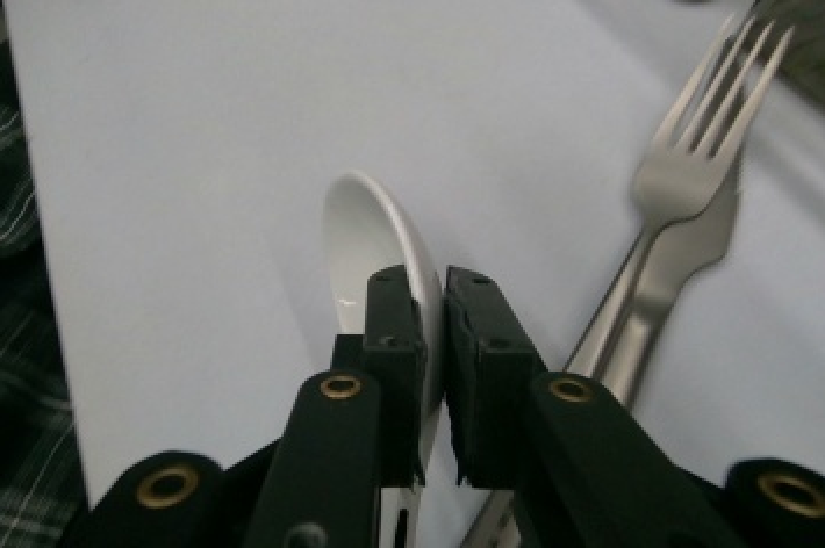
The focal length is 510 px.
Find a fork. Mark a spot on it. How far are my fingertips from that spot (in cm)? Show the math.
Where the fingertips would meet: at (415, 308), depth ≈ 11.2 cm
Fork: at (696, 140), depth ≈ 15.9 cm
Forward = object depth − fingertip depth = 15.9 − 11.2 = 4.7 cm
Right of the fingertips ≈ 9.3 cm
Down from the fingertips ≈ -5.0 cm
Total distance = √(forward² + right² + down²) = √(4.7² + 9.3² + (-5.0)²) = 11.6 cm
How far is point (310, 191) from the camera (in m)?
0.176
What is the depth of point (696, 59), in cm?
18.1
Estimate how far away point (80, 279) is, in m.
0.172
